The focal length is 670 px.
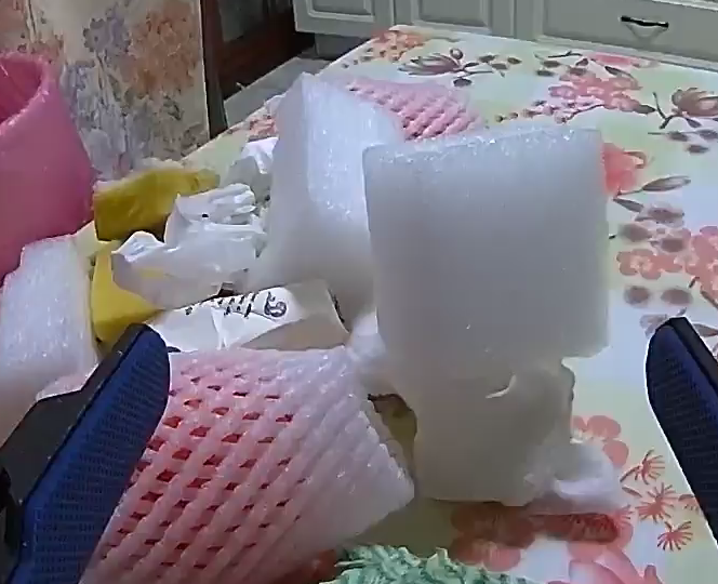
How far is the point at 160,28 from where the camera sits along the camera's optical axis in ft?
2.255

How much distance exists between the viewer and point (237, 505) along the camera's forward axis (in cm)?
17.4

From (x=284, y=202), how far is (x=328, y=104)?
0.048 meters

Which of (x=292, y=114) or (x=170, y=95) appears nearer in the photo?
(x=292, y=114)

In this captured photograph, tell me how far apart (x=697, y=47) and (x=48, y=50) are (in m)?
1.539

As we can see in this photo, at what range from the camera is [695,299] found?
0.284 m

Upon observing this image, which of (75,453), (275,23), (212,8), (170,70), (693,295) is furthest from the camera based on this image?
(275,23)

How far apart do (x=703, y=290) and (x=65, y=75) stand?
57.1 centimetres

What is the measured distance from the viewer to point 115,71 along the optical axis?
2.149ft

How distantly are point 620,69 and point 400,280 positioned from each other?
39.2cm

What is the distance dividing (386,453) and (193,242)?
4.38 inches

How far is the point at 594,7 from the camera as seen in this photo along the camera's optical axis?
1.550 metres

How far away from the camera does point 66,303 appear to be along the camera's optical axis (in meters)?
0.259

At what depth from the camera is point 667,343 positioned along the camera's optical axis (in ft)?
0.349

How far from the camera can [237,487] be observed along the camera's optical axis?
0.571 ft

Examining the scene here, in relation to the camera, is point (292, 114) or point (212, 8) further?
point (212, 8)

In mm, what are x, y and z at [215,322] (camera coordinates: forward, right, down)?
(239, -52, 12)

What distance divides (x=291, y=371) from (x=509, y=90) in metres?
0.358

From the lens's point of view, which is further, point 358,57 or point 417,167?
point 358,57

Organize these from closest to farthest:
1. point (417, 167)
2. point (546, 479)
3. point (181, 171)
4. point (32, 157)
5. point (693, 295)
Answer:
point (417, 167) → point (546, 479) → point (693, 295) → point (181, 171) → point (32, 157)

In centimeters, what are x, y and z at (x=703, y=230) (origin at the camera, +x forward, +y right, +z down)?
(32.0, 18.2, -2.6)

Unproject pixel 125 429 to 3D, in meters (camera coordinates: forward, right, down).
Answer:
(0.104, -0.038, 0.024)

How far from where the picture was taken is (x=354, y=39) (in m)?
2.036
